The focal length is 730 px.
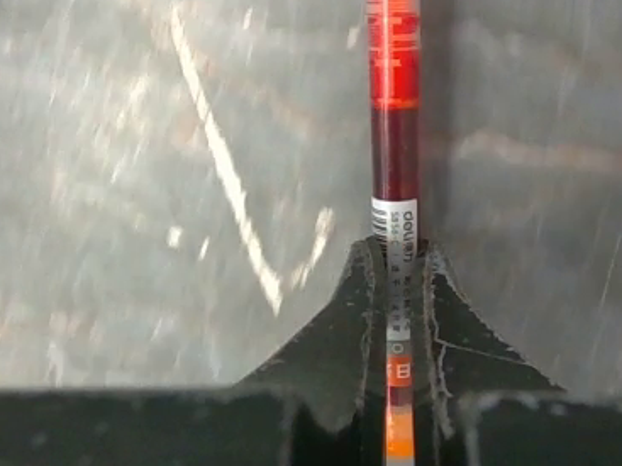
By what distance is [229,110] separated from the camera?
158 millimetres

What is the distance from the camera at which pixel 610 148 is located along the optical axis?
5.53 inches

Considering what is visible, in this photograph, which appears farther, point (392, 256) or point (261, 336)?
point (261, 336)

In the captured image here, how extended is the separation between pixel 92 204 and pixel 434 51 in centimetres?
8.4

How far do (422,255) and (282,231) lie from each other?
0.041 meters

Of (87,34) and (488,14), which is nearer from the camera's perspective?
(488,14)

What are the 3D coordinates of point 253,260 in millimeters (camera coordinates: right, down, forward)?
(-12, 6, 167)

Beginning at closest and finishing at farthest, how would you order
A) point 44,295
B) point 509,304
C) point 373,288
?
point 373,288 → point 509,304 → point 44,295

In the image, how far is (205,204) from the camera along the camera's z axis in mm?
166

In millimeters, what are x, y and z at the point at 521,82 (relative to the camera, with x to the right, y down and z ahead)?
(42, -30, 141)

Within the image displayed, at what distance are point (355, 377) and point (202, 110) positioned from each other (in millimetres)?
93

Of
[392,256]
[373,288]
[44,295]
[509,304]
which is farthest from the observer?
[44,295]

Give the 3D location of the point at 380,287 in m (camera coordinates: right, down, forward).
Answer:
(0.011, 0.008, 0.115)

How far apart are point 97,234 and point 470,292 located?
8.5 centimetres

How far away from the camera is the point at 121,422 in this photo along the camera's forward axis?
0.036 metres

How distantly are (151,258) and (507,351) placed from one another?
0.340 ft

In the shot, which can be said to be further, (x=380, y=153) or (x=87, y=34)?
(x=87, y=34)

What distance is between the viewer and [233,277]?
170 mm

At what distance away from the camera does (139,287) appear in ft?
0.578

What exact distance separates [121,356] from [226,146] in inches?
2.30

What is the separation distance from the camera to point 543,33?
0.137 metres

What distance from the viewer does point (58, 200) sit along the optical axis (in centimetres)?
17.5

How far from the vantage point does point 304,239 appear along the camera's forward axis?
16.3 centimetres
